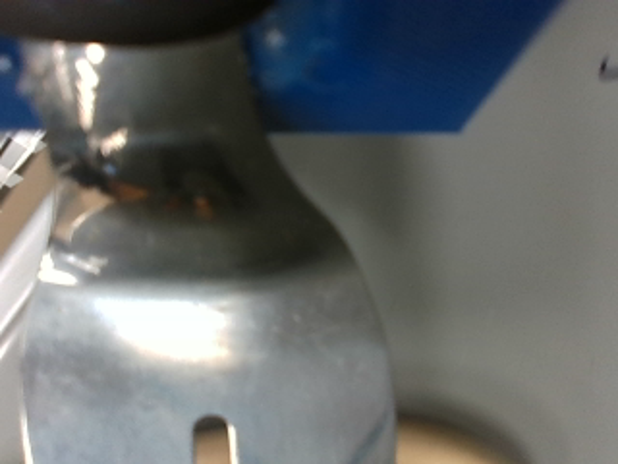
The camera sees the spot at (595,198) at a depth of 13.1 centimeters.
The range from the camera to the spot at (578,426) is 16.2 centimeters.
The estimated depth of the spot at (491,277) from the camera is 13.8 centimeters.
